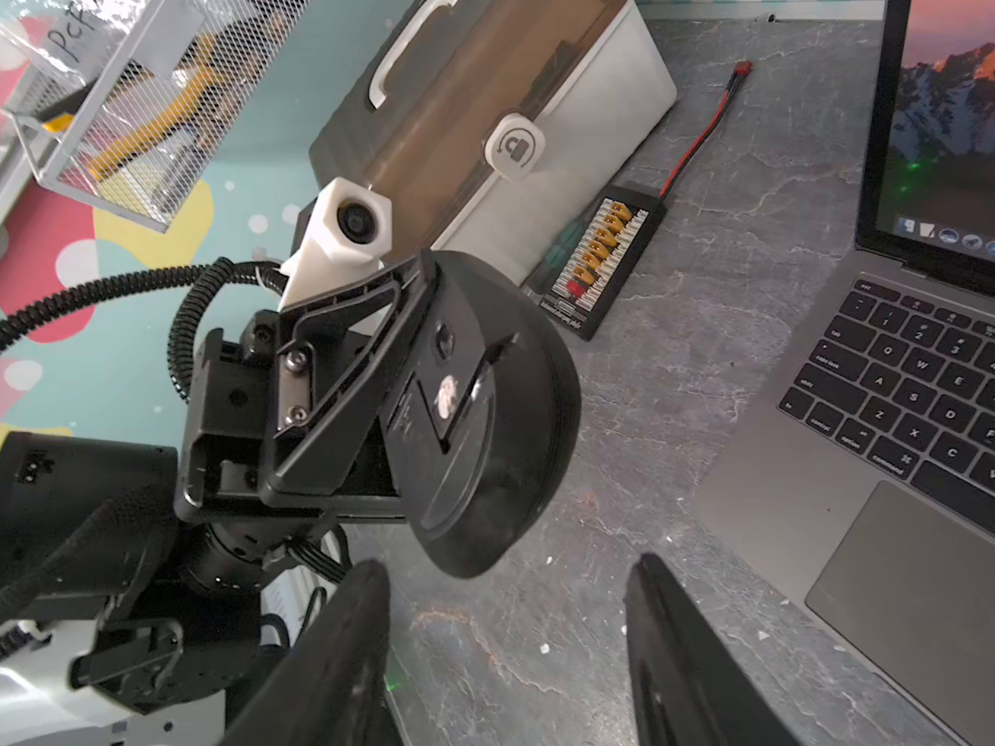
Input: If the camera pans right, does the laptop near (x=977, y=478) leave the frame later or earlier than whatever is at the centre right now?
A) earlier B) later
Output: B
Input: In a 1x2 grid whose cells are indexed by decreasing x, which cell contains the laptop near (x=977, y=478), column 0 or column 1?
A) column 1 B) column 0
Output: B
